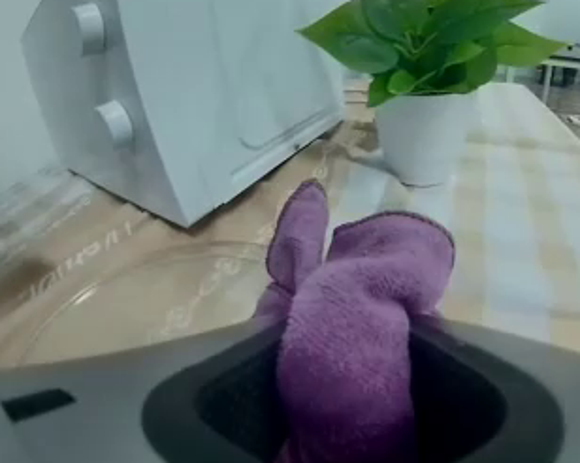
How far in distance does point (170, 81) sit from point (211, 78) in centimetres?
3.8

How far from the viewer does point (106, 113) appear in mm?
192

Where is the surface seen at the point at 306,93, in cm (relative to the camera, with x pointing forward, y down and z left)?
(31.8, -16.6, -1.5)

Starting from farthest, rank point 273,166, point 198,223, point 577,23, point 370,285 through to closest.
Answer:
point 577,23 → point 273,166 → point 198,223 → point 370,285

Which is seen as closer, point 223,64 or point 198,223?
point 223,64

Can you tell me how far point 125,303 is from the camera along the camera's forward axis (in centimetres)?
21.0

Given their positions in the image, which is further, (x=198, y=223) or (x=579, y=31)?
(x=579, y=31)

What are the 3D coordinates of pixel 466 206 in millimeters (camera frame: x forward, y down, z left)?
(221, -18, -155)

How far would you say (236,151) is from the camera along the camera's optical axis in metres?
0.262

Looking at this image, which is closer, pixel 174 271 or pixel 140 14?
pixel 140 14

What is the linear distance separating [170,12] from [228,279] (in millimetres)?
197

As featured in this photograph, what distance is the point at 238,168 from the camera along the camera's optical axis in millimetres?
271

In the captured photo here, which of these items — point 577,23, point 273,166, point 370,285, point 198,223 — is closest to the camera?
point 370,285

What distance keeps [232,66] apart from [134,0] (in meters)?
0.098

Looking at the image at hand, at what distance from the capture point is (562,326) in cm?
11.8

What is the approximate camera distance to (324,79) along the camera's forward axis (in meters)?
0.341

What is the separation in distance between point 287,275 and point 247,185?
178mm

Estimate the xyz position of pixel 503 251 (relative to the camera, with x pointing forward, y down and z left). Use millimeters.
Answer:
(172, 20, -153)

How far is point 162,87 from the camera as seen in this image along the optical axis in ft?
0.610

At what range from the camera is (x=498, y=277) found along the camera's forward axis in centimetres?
15.8

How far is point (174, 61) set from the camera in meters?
0.184

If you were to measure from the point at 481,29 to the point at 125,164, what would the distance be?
1.059 feet

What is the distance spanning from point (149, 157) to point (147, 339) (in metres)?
0.132
